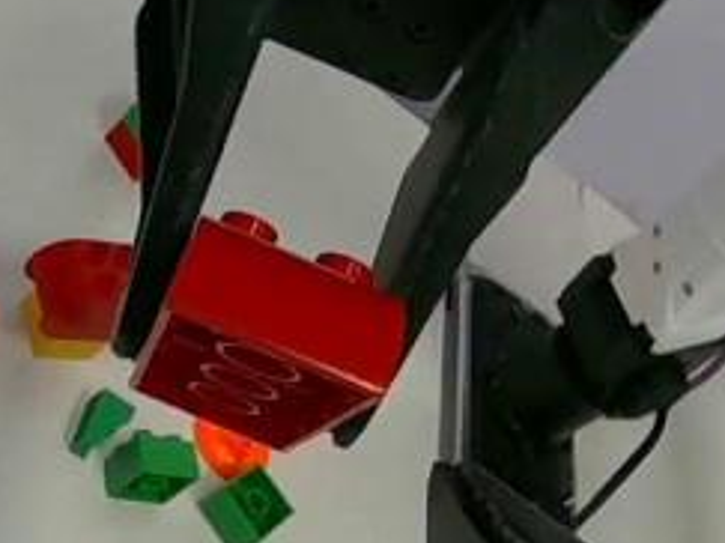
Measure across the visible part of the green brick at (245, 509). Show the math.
Real span ≈ 3.7 cm
Endpoints: (215, 531), (276, 488)
Span in the image = √((276 − 215)² + (531 − 488)²) = 75 px
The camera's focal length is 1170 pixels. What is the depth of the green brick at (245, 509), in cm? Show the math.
Depth = focal length × real span ÷ span in the image = 1170 × 3.7 ÷ 75 = 57.7 cm
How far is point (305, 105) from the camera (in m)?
0.805
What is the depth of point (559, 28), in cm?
17.1
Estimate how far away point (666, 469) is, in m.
0.859
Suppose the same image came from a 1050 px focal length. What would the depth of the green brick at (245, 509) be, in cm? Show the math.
Depth = focal length × real span ÷ span in the image = 1050 × 3.7 ÷ 75 = 51.8 cm
